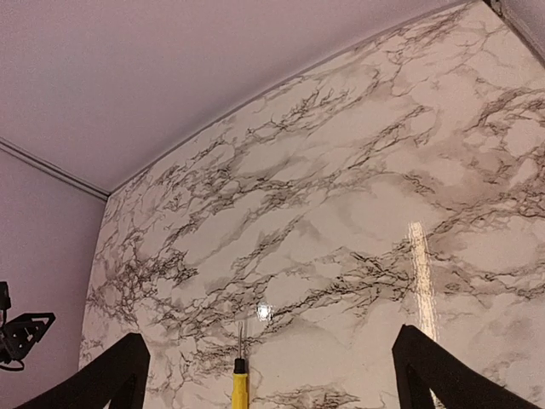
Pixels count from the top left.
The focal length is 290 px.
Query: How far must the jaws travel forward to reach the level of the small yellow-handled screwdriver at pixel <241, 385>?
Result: 11.5 centimeters.
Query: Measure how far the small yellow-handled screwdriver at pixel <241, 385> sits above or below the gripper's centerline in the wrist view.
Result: 24.6 centimeters down.
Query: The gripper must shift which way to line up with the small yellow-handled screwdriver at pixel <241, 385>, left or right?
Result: Left.
